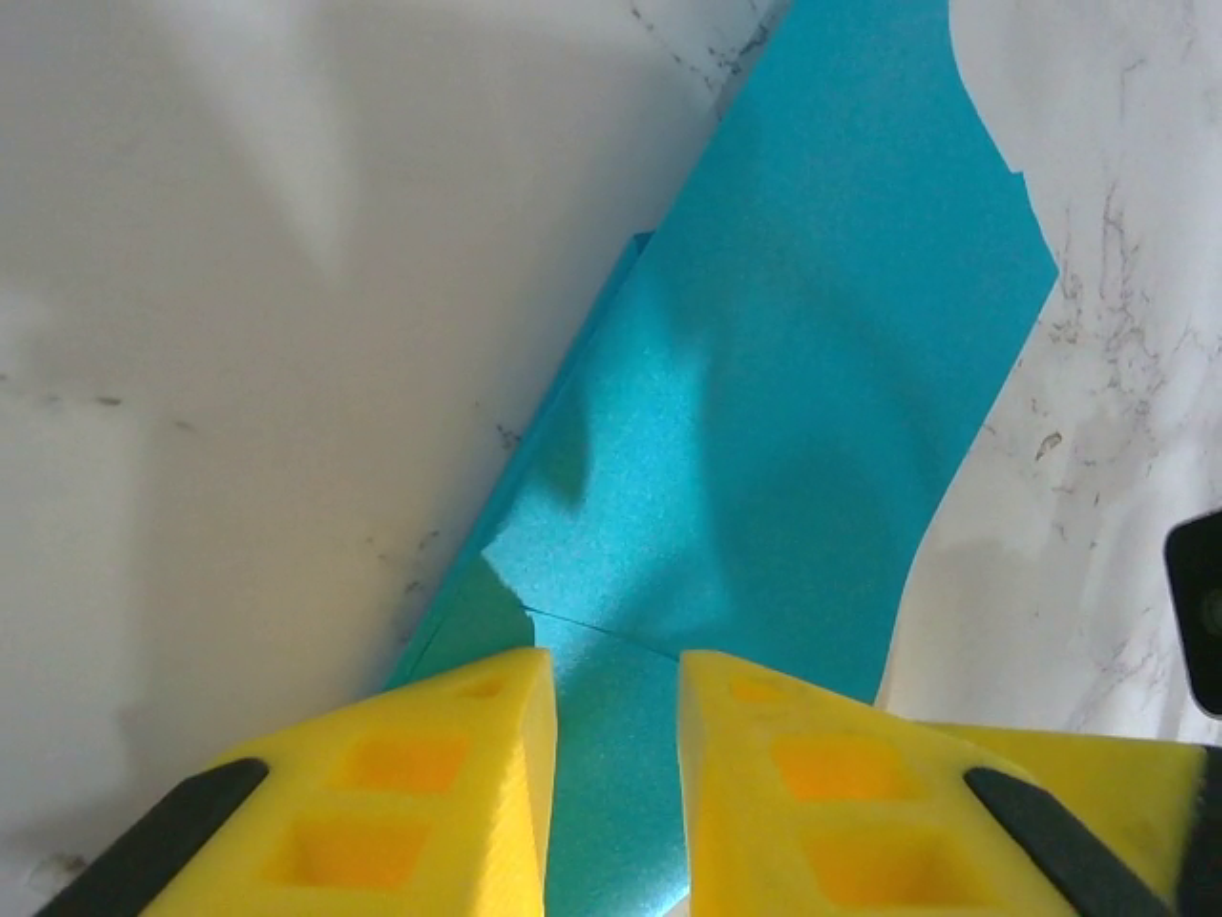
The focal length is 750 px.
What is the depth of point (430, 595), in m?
0.081
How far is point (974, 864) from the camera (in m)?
0.051
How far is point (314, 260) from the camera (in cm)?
6.7
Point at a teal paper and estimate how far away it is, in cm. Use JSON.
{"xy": [745, 447], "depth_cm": 10.5}
